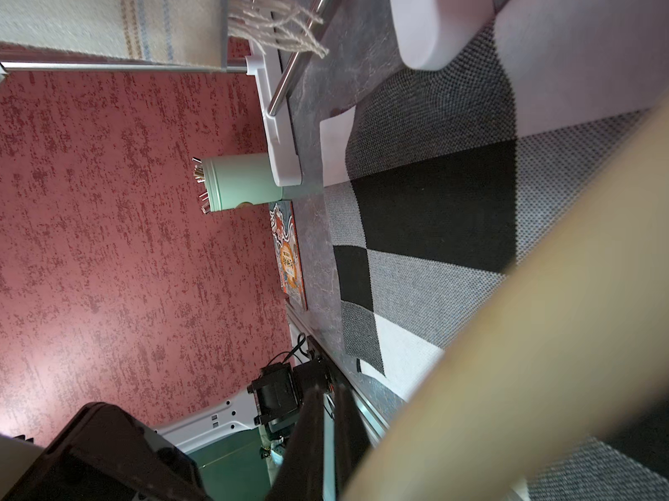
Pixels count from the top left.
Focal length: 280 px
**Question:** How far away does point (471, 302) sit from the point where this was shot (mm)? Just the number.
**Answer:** 205

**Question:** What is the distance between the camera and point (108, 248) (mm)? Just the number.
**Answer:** 638

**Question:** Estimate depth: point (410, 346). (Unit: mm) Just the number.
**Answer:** 283

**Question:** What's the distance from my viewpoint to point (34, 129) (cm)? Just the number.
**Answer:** 55.5

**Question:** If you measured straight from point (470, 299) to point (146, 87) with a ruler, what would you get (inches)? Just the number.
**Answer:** 30.4

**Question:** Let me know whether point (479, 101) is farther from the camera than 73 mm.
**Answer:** yes

